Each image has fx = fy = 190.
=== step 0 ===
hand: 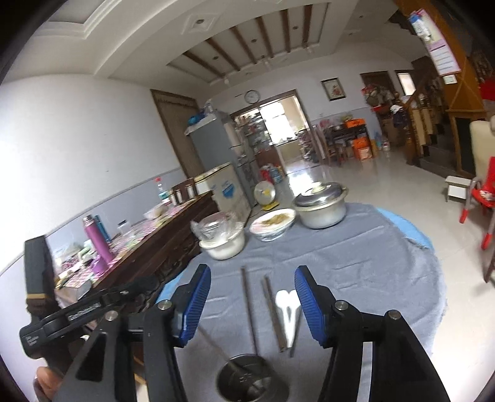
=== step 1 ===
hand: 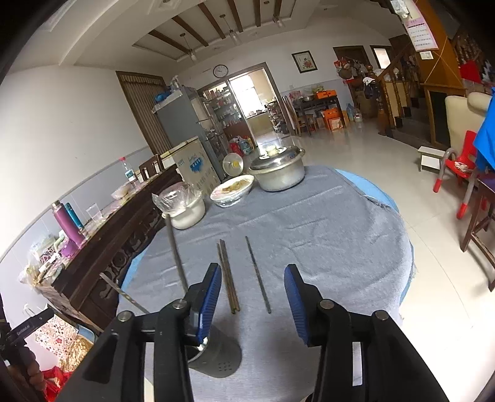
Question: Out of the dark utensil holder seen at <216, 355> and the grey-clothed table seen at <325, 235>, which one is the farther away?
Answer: the grey-clothed table

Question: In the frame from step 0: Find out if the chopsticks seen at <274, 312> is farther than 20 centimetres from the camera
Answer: yes

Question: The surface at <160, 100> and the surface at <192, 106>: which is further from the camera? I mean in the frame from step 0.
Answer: the surface at <192, 106>

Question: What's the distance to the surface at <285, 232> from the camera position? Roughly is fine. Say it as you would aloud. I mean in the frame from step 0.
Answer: seventy-three centimetres

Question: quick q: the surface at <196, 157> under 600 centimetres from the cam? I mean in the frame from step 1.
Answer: yes

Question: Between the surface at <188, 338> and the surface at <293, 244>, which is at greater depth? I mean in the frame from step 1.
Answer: the surface at <293, 244>

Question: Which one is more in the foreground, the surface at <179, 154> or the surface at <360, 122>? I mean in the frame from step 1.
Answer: the surface at <179, 154>

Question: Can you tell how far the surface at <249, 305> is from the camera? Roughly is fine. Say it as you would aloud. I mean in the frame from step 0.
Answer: forty-five centimetres

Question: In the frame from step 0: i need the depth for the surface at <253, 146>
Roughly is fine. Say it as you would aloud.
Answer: four hundred sixty-six centimetres

